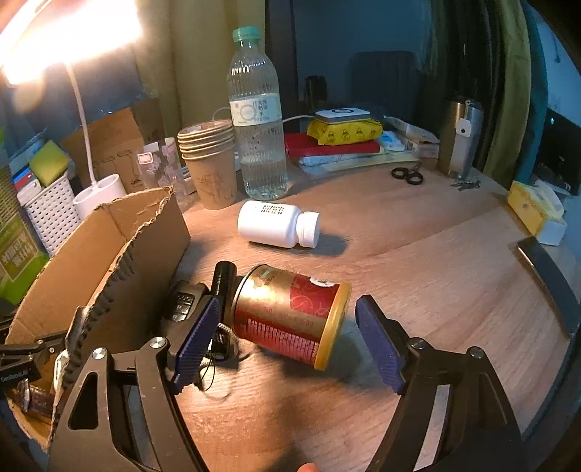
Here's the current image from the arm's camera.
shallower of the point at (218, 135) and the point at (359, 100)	the point at (218, 135)
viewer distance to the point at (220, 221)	0.275m
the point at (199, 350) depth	0.080m
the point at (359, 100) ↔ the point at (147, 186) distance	0.564m
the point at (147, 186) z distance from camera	0.256m
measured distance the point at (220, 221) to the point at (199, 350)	0.212m
